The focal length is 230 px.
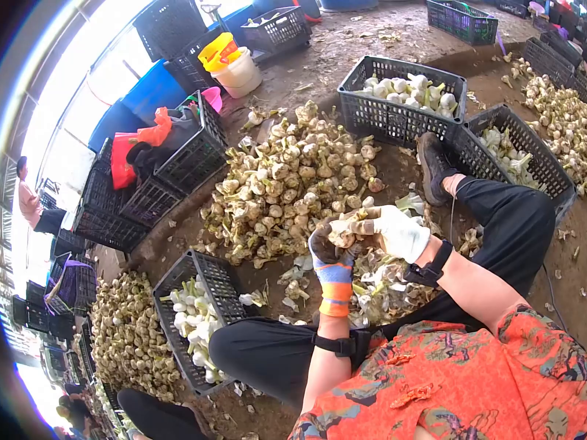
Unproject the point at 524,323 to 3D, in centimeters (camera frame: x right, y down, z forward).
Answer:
(25.5, 12.0, 13.2)

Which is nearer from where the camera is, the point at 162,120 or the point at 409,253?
the point at 409,253

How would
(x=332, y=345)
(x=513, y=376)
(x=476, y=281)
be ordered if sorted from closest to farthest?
1. (x=513, y=376)
2. (x=476, y=281)
3. (x=332, y=345)

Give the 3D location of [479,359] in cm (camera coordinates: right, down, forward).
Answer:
(19.3, 15.4, 14.5)

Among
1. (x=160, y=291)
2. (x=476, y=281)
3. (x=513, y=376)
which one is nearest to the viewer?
(x=513, y=376)

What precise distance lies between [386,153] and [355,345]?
689 millimetres

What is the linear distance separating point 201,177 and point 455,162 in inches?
42.99

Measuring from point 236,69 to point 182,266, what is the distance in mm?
938

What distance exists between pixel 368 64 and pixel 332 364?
1015 mm

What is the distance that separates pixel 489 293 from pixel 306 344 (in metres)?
0.369

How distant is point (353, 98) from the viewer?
0.690 m

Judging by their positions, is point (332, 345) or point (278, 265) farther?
point (278, 265)

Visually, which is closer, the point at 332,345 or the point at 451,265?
the point at 451,265

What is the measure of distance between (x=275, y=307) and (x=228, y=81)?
3.542 feet

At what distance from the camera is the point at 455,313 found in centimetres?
32.7

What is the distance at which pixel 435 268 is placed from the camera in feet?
0.993

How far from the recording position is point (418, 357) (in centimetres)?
22.8

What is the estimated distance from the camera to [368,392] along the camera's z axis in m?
0.206

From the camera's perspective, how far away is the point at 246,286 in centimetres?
81.1

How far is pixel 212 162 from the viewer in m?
0.906

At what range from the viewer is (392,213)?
1.162 ft

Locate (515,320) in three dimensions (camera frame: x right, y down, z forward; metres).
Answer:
(0.263, 0.124, 0.151)

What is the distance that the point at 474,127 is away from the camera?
534 millimetres
